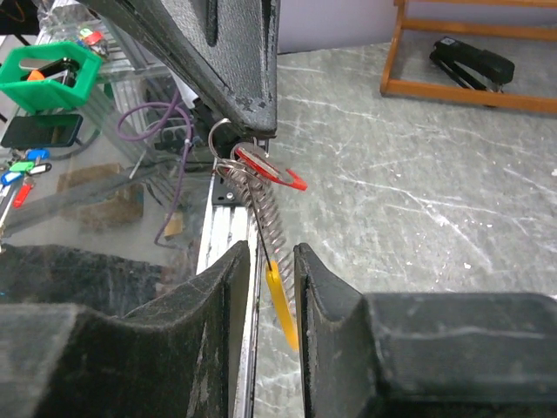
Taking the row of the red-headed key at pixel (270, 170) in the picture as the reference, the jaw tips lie below it.
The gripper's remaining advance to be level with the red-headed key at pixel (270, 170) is 2.0 cm.
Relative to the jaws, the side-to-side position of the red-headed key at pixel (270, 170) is 0.3 cm to the left.
